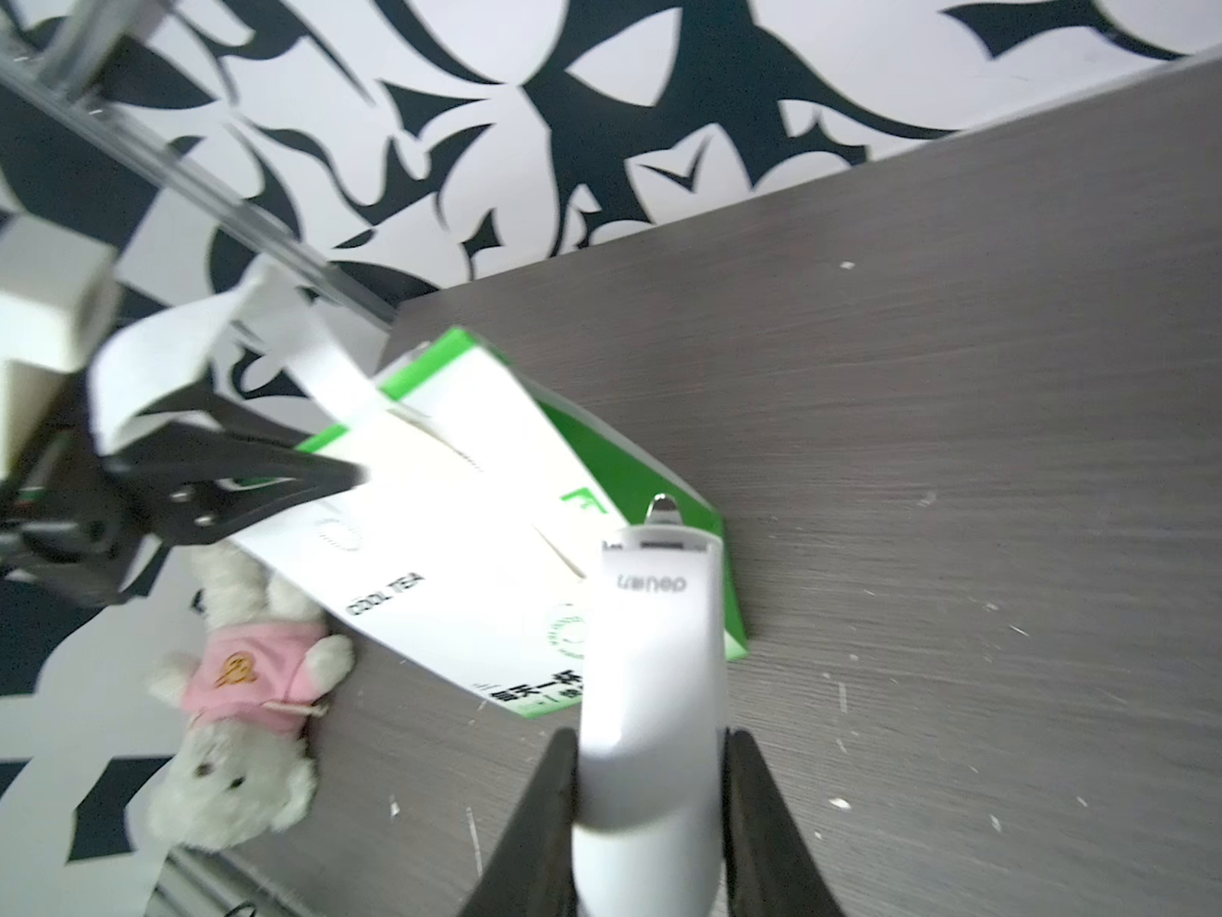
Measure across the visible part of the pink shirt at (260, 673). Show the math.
Actual span ≈ 11.6 cm
Edge pixels: (200, 665), (311, 680)
Span in pixels = √((311 - 200)² + (680 - 665)²) = 112 px
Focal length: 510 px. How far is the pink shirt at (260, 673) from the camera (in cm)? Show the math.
Depth = focal length · actual span / span in pixels = 510 · 11.6 / 112 = 52.8 cm
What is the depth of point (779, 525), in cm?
39.4
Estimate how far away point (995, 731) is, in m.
0.288
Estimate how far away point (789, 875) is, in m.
0.062
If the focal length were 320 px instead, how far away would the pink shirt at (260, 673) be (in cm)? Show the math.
Depth = focal length · actual span / span in pixels = 320 · 11.6 / 112 = 33.1 cm
